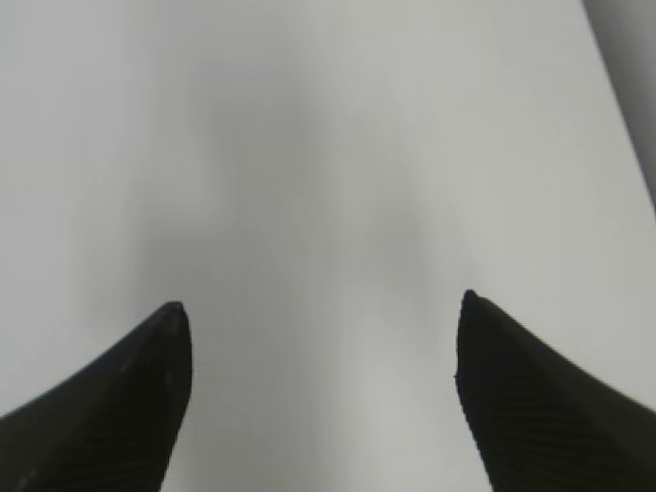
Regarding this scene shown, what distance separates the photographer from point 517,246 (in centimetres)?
22.1

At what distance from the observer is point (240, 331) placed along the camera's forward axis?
19.3cm

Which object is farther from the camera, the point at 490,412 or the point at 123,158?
the point at 123,158

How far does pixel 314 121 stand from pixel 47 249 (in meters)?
0.116

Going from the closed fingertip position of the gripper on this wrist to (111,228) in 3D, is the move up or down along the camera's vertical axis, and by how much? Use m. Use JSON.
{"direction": "up", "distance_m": 0.025}

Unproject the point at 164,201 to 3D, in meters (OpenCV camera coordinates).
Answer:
(-0.065, -0.010, 0.199)

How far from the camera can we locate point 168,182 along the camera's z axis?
20.1 cm

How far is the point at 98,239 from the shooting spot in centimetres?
19.2

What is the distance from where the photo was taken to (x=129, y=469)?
0.085 m

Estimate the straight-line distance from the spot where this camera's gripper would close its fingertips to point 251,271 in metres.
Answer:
0.084

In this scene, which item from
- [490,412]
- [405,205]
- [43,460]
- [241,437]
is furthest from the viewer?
[405,205]

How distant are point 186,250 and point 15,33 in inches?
4.41

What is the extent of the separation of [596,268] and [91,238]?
212 mm

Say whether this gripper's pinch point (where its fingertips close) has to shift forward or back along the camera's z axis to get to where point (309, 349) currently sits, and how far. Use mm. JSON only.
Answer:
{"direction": "forward", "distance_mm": 75}

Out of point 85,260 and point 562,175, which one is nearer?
point 85,260

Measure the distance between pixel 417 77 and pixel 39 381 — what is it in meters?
0.196

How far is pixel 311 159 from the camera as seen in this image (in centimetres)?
21.4

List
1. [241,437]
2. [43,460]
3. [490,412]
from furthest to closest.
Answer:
[241,437], [490,412], [43,460]

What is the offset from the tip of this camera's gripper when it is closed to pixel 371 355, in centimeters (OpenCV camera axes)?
(1.8, 2.5, 7.9)

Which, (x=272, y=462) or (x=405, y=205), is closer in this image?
(x=272, y=462)

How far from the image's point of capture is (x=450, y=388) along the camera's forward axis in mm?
203

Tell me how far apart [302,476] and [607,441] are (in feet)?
0.473

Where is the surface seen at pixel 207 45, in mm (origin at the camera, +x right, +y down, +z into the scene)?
(-53, -78, 217)

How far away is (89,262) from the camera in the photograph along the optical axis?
18.9 cm

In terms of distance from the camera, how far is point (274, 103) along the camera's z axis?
21.6cm

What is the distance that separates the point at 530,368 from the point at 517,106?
0.588 ft

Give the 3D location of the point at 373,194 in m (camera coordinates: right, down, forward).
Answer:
(0.019, -0.014, 0.215)
